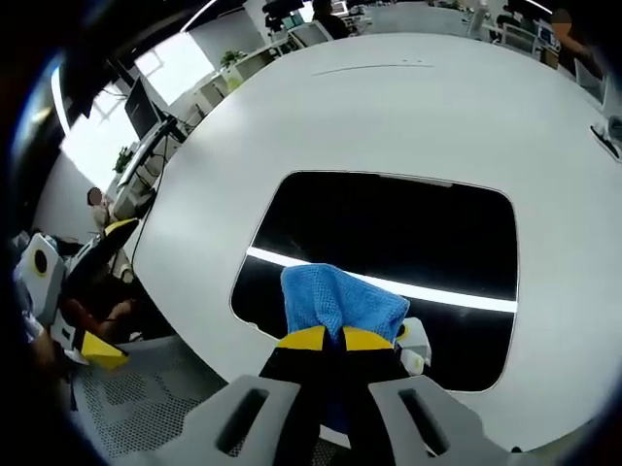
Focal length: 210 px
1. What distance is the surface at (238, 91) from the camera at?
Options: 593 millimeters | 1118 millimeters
593 millimeters
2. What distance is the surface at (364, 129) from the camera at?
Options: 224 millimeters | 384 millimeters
224 millimeters
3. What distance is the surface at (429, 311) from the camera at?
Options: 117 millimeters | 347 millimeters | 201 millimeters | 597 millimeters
117 millimeters
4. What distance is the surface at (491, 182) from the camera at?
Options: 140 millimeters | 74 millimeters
140 millimeters
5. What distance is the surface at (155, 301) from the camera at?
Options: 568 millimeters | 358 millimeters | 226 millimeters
226 millimeters
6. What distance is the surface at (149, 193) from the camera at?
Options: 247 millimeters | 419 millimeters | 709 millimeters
419 millimeters
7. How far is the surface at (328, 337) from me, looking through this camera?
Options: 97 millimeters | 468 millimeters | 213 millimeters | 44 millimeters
97 millimeters
